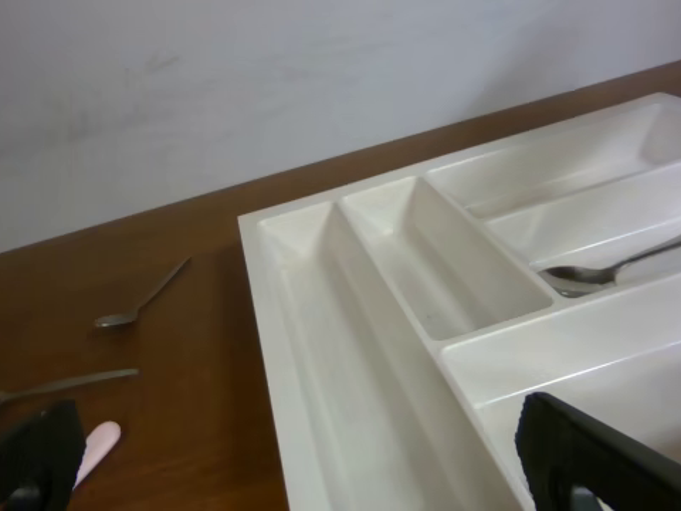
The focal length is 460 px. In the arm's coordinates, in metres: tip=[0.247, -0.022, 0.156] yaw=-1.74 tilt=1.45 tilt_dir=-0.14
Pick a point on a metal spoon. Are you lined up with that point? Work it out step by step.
Metal spoon: pixel (114, 320)
Where the gripper would land if lowered vertically: below the image
Error right in the image: about -0.215 m
Error up in the image: about 0.260 m
Image right, in the arm's axes = (cos(yaw), sin(yaw)) = (cos(-1.74), sin(-1.74)) = (-0.168, -0.986)
Image up, in the arm's axes = (-sin(yaw), cos(yaw)) = (0.986, -0.168)
Move = error right * image right + error up * image up = -0.215 * (-0.168, -0.986) + 0.260 * (0.986, -0.168) = (0.292, 0.168) m
New position = tip + move = (0.247, -0.022) + (0.292, 0.168) = (0.539, 0.146) m
Length of the move = sqrt(0.292^2 + 0.168^2) = 0.337 m
Lined up (within 0.02 m)? 0.337 >= 0.02, so no
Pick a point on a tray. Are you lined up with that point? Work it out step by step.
Tray: pixel (417, 327)
Where the gripper would land if lowered vertically: below the image
Error right in the image: about 0.042 m
Error up in the image: about 0.138 m
Image right, in the arm's axes = (cos(yaw), sin(yaw)) = (cos(-1.74), sin(-1.74)) = (-0.168, -0.986)
Image up, in the arm's axes = (-sin(yaw), cos(yaw)) = (0.986, -0.168)
Move = error right * image right + error up * image up = 0.042 * (-0.168, -0.986) + 0.138 * (0.986, -0.168) = (0.129, -0.065) m
New position = tip + move = (0.247, -0.022) + (0.129, -0.065) = (0.376, -0.087) m
Length of the move = sqrt(0.129^2 + (-0.065)^2) = 0.144 m
Lined up (within 0.02 m)? 0.144 >= 0.02, so no
